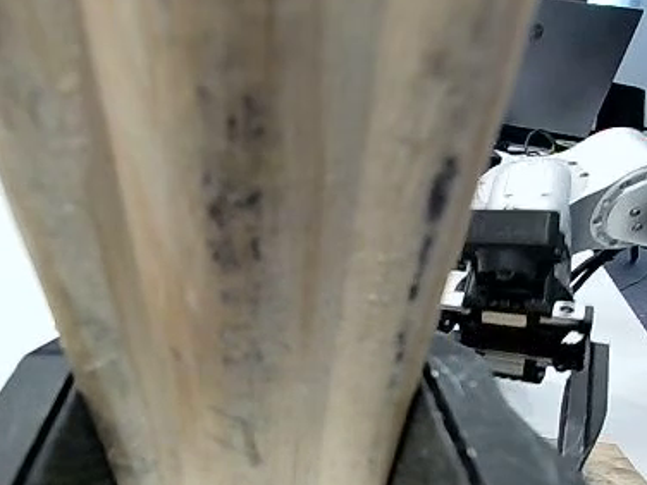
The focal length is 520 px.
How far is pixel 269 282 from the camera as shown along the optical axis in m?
0.05

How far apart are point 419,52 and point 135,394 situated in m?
0.05

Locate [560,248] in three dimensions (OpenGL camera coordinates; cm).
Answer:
(11.2, -0.4, -26.4)

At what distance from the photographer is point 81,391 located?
0.204 feet

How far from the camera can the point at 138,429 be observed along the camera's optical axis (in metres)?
0.06

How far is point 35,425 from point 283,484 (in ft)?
0.10

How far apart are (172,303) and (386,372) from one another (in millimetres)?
26

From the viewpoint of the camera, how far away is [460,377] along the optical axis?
0.227ft

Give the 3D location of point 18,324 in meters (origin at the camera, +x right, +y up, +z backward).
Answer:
(-0.180, -0.048, -0.288)

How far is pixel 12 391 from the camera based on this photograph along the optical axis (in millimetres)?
61

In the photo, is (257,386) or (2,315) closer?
(257,386)

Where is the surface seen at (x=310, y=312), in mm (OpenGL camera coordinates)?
(-1, -7, -55)

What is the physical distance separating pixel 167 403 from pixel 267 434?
0.01m

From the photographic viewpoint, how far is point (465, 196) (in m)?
0.06

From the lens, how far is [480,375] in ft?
0.23

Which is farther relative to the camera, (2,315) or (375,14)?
(2,315)

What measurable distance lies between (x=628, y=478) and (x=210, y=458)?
296 millimetres

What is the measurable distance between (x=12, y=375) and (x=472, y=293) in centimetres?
23.9

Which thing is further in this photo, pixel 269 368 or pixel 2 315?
pixel 2 315

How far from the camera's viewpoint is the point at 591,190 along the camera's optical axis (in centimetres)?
32.1

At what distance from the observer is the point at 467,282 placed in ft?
0.91
